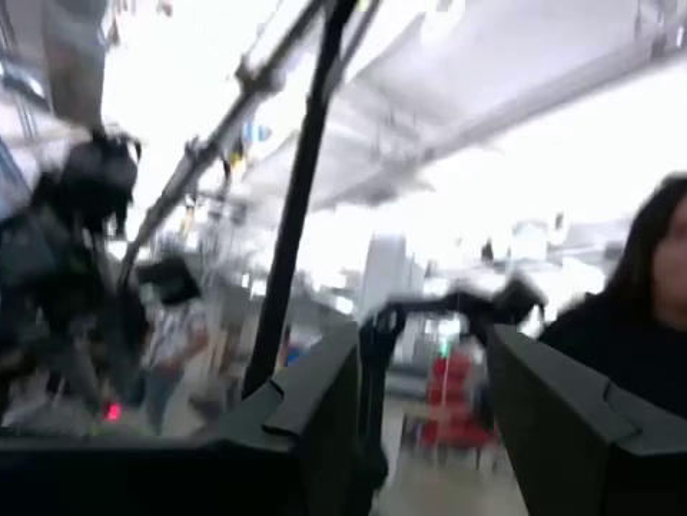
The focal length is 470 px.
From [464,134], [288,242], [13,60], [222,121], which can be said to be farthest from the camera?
[13,60]

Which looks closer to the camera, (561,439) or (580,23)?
(561,439)

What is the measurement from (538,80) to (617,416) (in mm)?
3148

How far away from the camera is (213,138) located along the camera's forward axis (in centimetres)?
297.3

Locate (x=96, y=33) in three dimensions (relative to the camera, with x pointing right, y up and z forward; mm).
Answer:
(-1483, 1352, 2924)

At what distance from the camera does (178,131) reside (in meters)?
3.775

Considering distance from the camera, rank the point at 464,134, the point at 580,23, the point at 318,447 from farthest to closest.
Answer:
the point at 464,134 > the point at 580,23 > the point at 318,447

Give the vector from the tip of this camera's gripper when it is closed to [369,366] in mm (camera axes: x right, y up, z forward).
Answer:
(35, -196, 818)

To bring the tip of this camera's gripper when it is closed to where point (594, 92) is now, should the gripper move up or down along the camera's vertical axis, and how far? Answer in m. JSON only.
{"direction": "up", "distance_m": 0.970}

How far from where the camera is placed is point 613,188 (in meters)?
3.538

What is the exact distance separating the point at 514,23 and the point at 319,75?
203.6 cm

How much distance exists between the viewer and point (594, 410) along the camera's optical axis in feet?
0.206

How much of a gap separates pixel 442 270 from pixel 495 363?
525.6cm

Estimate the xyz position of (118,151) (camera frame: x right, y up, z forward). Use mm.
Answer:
(-205, 98, 442)

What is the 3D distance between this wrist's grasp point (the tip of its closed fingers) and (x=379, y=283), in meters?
4.535

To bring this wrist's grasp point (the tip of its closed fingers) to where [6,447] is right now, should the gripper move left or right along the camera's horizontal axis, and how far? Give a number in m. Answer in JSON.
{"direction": "left", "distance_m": 0.045}

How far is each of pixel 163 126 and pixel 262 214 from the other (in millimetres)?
1729

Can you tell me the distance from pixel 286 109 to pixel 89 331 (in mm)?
3295

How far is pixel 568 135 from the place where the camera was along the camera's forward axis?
312.4 centimetres

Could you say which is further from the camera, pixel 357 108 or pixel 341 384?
pixel 357 108

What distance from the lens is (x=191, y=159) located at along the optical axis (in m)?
3.534

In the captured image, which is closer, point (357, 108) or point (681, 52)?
point (681, 52)

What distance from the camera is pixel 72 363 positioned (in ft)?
1.268

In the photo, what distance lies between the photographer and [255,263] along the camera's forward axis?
203.70 inches

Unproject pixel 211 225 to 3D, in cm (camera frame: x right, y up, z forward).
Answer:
(-145.2, 35.5, 527.3)

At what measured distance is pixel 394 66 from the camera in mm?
3019

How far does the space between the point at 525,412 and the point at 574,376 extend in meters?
0.012
